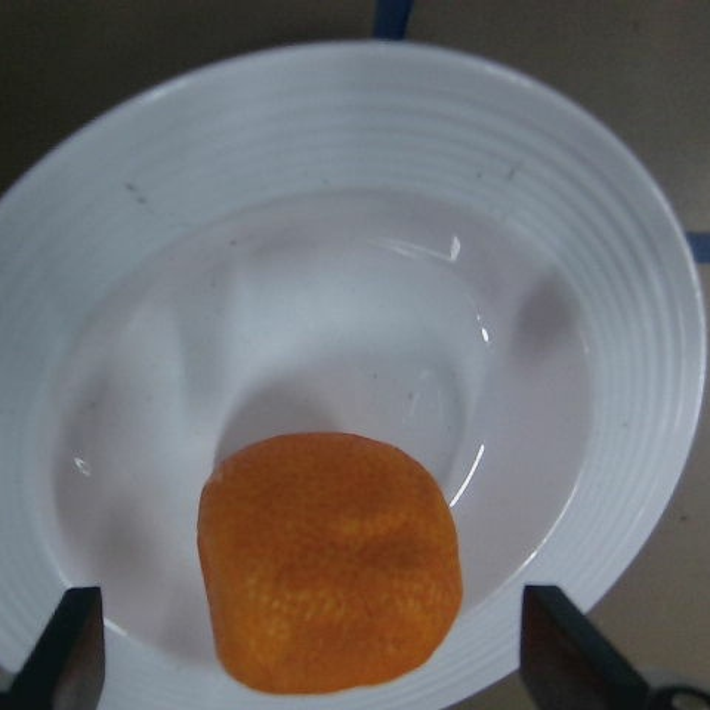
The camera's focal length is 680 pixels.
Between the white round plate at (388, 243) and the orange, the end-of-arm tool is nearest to the orange.
